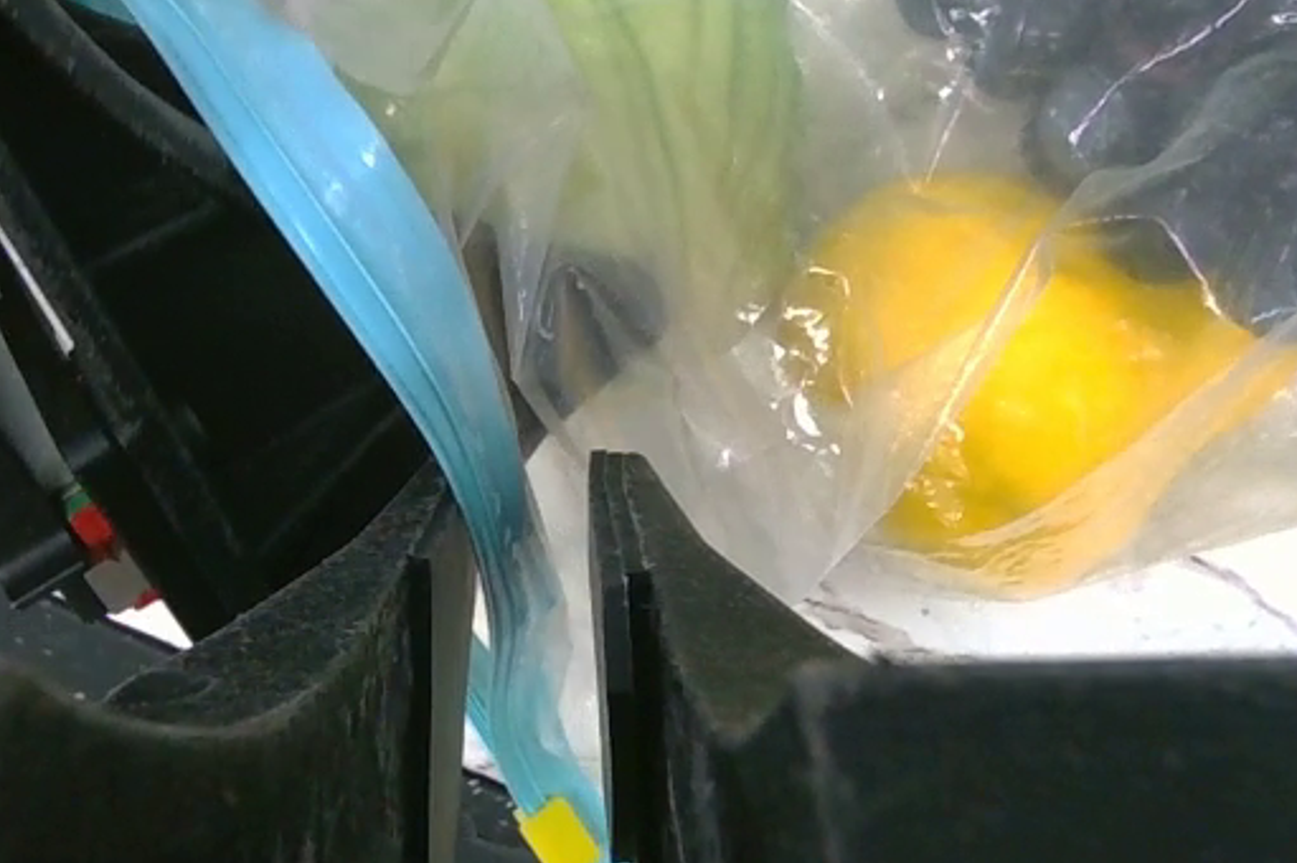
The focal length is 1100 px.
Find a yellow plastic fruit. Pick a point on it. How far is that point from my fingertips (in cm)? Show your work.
Where the fingertips would meet: at (536, 473), depth ≈ 14.9 cm
Yellow plastic fruit: at (1059, 374), depth ≈ 18.7 cm
Ahead = object depth - fingertip depth = 18.7 - 14.9 = 3.8 cm
Right of the fingertips ≈ 8.8 cm
Down from the fingertips ≈ -1.2 cm
Total distance = √(ahead² + right² + down²) = √(3.8² + 8.8² + (-1.2)²) = 9.7 cm
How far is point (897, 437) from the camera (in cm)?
20.2
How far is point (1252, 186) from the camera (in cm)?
18.9
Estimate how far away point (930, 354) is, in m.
0.20
